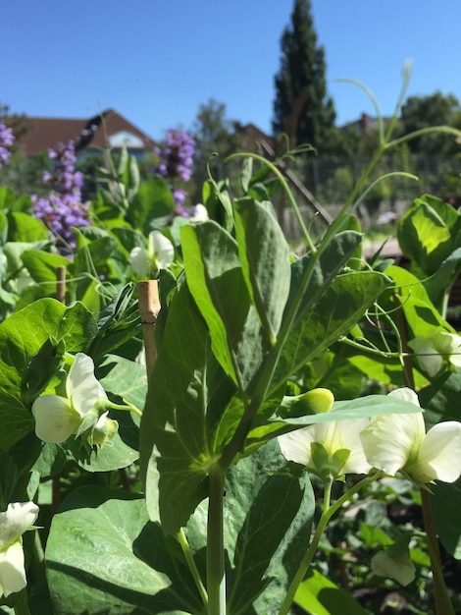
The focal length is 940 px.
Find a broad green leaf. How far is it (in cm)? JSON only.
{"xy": [181, 416], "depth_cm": 35.3}
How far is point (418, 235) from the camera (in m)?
0.56
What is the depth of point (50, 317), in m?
0.42
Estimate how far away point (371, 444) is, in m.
0.38
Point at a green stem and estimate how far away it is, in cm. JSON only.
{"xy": [320, 533], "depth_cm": 38.7}
